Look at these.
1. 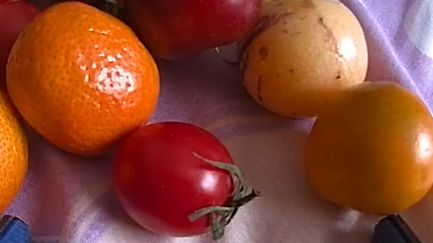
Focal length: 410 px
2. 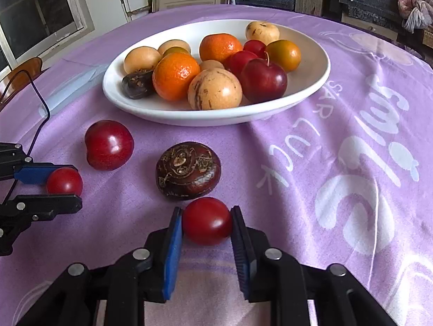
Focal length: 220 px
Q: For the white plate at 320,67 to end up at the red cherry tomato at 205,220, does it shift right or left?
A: left
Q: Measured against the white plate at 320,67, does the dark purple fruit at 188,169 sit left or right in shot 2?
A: left
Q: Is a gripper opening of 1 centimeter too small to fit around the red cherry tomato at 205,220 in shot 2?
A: yes
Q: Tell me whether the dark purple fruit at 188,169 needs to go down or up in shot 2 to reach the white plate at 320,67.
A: up
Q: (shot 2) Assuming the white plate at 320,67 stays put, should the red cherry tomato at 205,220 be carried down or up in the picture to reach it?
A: up
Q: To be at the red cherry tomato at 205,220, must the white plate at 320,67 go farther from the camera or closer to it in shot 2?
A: closer
